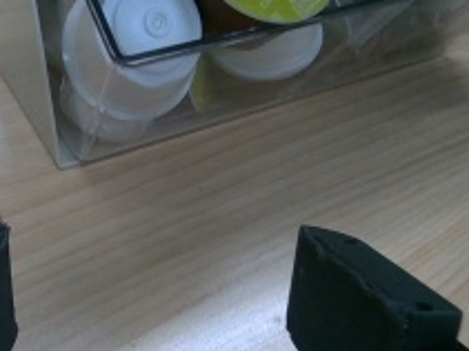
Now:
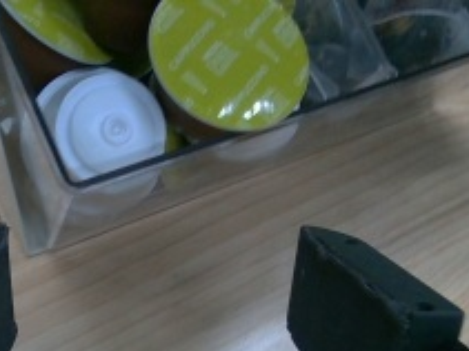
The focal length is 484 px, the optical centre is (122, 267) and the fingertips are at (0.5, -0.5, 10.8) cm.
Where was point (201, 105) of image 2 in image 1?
out of view
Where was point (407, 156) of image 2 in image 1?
[421, 95]
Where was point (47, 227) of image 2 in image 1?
[80, 139]
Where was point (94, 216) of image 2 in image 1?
[127, 122]
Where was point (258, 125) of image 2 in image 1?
[290, 18]
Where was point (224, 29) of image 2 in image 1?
out of view
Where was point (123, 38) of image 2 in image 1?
out of view
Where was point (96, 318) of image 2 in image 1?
[126, 222]
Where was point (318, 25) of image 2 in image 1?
out of view
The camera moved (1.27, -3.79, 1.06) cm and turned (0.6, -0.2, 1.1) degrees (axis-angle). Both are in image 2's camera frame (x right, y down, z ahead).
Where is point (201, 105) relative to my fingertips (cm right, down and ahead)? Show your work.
Same point in image 1: out of view, so can't triangulate
Estimated depth ≈ 14.3 cm
Right of the camera = (x − centre x) × depth ÷ focal length = (201 − 122) × 14.3 ÷ 484 = 2.3 cm
Down from the camera = (y − centre y) × depth ÷ focal length = (105 − 267) × 14.3 ÷ 484 = -4.8 cm
From the fingertips = (right, down, depth) − fingertips = (2.3, -4.8, 14.3) − (0.5, -0.5, 10.8) = (1.8, -4.3, 3.5) cm
Between the fingers? no
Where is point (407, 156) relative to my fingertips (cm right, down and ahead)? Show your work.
Same point in image 1: (421, 95)
Lens distortion: small
With the camera's turn undone = (421, 95) rotated by (-0.6, 0.2, -1.1) degrees = (419, 95)
Disparity in y = 95 − 156 = -61 px
Pixels from centre = 95 − 267 = -172 px
Depth = (focal length × move down − pixels from centre × move ahead) ÷ disparity = (484 × (-3.79) − (-172) × 1.06) ÷ (-61) = (-1834.36 − (-182.32)) ÷ (-61) = -1652.04 ÷ (-61) = 27.1 cm
Right of the camera ≈ 16.2 cm
Down from the camera ≈ -6.2 cm
From the fingertips = (right, down, depth) − fingertips = (16.2, -6.2, 27.1) − (0.5, -0.5, 10.8) = (15.7, -5.7, 16.3) cm
Between the fingers? no
